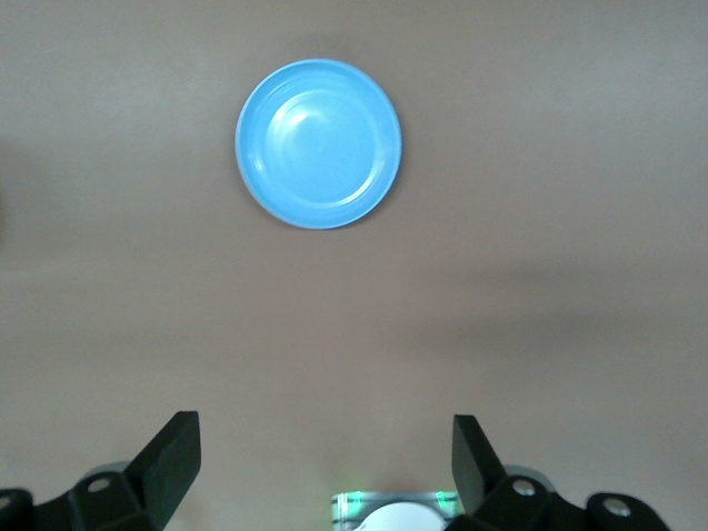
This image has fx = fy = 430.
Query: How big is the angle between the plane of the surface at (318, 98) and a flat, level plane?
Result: 2°
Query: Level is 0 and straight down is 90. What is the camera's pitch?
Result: 78°
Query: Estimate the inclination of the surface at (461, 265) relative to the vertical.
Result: 90°
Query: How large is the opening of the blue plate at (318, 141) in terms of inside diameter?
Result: 182 millimetres
